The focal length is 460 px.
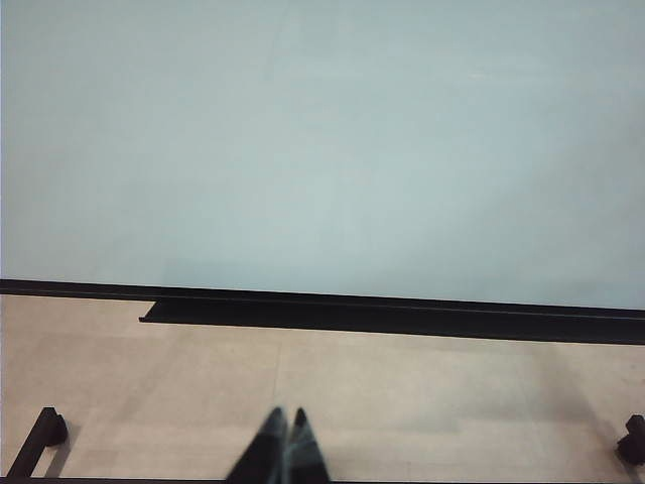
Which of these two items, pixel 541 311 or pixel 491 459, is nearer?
pixel 491 459

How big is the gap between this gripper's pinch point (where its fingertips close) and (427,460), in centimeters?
42.2

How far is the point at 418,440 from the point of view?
1.573 ft

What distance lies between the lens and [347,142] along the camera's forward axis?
1.818 feet

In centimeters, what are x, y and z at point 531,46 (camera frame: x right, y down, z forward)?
(21.5, -21.1, 49.4)

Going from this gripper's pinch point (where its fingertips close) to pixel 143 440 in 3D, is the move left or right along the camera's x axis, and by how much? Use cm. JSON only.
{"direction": "left", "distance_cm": 18.2}

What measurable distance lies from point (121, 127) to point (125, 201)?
10.1 centimetres

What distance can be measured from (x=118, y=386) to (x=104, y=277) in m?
0.209

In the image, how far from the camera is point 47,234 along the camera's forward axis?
637 millimetres

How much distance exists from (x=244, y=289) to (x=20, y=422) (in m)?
0.304

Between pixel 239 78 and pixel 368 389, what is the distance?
1.265 ft

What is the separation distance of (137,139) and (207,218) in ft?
0.421

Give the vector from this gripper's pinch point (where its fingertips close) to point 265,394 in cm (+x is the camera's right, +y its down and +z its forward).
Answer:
(-6.5, 13.4, 42.6)

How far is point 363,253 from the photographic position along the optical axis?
0.638 m

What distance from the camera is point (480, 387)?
1.766 ft

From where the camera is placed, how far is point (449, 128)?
0.542 m

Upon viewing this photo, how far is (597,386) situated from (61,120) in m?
0.713

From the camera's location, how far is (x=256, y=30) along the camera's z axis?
49.3 centimetres

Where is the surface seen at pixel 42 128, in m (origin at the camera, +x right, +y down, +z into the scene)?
(-0.349, -0.139, 0.557)

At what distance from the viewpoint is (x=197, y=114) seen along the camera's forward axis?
542 mm

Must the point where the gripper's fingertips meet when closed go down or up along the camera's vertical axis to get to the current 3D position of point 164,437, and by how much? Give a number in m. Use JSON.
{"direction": "down", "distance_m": 0.162}

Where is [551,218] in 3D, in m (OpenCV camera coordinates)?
(0.289, -0.033, 0.601)

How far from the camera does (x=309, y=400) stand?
1.692ft
